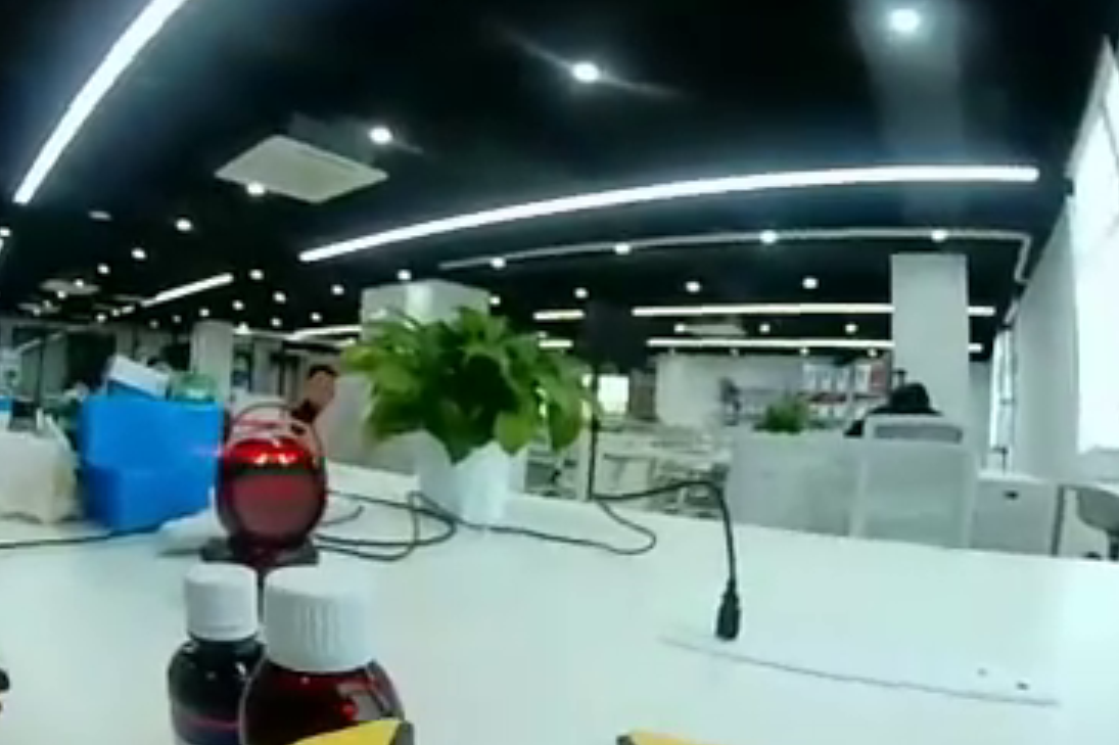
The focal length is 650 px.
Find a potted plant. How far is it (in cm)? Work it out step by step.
Location: (467, 384)
Edge pixels: (386, 319), (523, 450)
Apparent size = sqrt((523 - 386)^2 + (450 - 319)^2) = 190 px
Actual size: about 27.5 cm
Depth = focal length * actual size / apparent size = 650 * 27.5 / 190 = 94.1 cm
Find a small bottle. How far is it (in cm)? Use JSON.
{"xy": [216, 660], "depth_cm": 20.0}
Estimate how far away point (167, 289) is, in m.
5.131
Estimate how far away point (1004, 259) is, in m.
4.296
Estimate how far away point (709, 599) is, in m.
0.579
